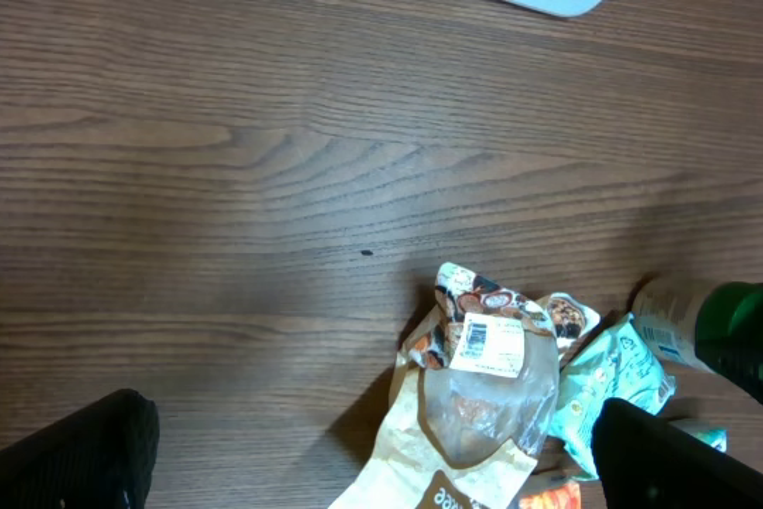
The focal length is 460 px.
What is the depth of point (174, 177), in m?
0.293
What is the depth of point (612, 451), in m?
0.089
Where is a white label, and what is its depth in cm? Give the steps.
Position in the image: (491, 345)
Edges: (484, 372), (492, 317)
Size in pixels = sqrt((492 - 484)^2 + (372 - 317)^2) = 56 px
Physical size ≈ 3.5 cm
Distance from the camera = focal length * physical size / size in pixels = 460 * 3.5 / 56 = 28.8 cm
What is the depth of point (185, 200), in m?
0.295
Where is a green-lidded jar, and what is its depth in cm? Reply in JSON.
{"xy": [691, 311], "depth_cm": 32.6}
